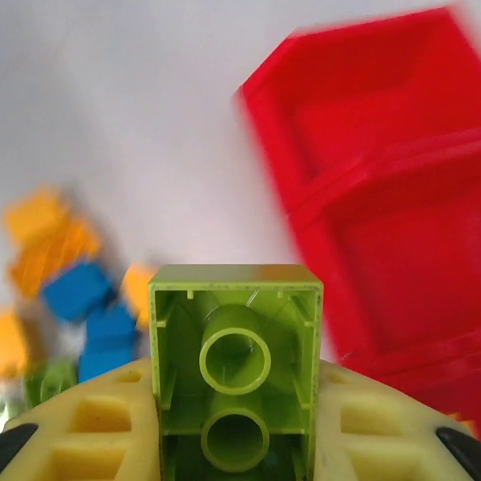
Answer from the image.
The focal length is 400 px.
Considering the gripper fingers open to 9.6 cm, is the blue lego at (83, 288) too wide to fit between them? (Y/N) N
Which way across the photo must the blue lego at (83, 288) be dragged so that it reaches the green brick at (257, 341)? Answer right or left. right
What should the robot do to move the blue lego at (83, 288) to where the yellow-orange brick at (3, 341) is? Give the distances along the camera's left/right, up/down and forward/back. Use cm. left: 4.7 cm, down: 3.3 cm and back: 1.5 cm
